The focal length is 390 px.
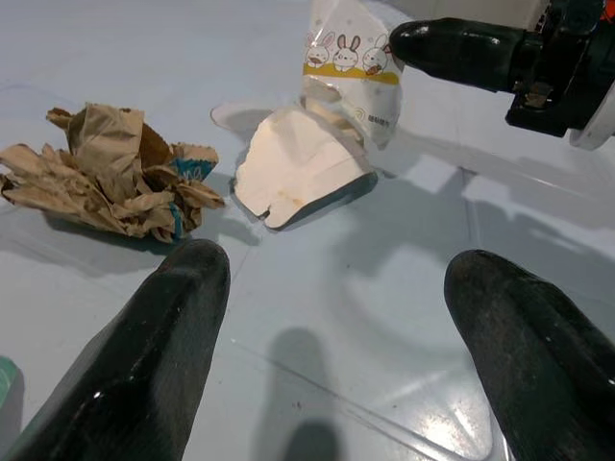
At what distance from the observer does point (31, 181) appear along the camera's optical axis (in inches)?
6.08

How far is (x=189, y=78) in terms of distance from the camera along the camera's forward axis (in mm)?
315

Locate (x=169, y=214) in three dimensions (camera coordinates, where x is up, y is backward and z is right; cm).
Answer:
(0.7, -15.8, -5.7)

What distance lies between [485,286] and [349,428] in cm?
7.7

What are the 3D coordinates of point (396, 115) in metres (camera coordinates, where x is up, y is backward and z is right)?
(0.066, -0.220, 0.049)

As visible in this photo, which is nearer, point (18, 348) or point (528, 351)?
point (528, 351)

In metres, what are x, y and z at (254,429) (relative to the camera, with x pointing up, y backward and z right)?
(-0.064, -0.126, -0.018)

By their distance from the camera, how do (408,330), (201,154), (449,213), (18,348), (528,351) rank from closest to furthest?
(528,351) → (18,348) → (408,330) → (201,154) → (449,213)

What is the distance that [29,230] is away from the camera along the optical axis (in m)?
0.169

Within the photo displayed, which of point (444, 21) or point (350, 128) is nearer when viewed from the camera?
point (444, 21)

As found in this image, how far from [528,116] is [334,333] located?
0.446ft

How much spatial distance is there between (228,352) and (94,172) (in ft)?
0.282

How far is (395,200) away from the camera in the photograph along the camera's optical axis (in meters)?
0.236

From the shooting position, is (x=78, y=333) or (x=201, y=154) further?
(x=201, y=154)

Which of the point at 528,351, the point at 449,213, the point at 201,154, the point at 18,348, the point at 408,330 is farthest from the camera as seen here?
the point at 449,213

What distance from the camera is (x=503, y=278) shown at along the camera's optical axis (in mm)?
80

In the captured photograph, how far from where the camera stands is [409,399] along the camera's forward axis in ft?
0.468

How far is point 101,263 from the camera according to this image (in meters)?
0.163

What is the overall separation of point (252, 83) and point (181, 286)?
0.289 metres

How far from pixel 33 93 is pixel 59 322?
197 millimetres

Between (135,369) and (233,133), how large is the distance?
0.225 m

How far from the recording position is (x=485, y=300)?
0.271ft

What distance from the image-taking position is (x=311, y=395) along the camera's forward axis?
5.41 inches
